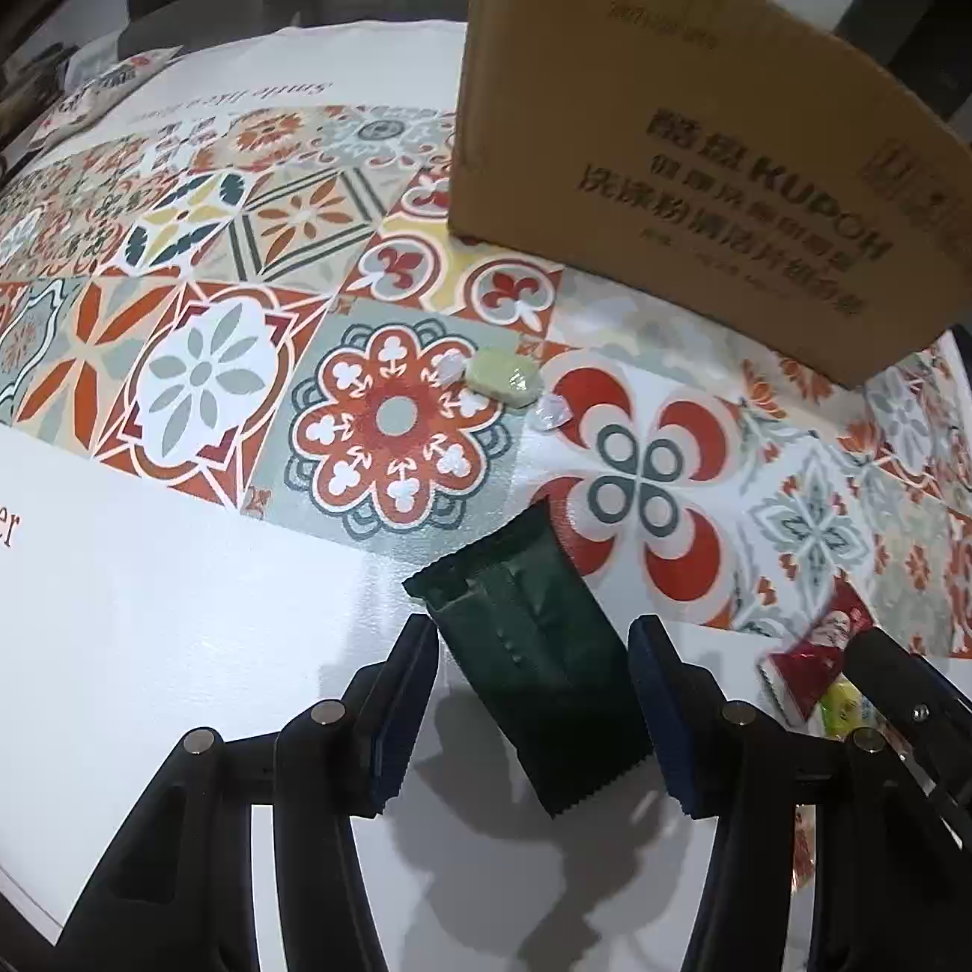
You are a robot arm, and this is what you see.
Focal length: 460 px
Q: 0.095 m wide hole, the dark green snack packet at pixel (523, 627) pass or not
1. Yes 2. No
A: 1
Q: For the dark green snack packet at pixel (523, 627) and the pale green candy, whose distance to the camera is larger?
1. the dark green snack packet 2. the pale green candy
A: 2
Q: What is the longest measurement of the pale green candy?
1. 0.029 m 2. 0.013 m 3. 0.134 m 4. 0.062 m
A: 1
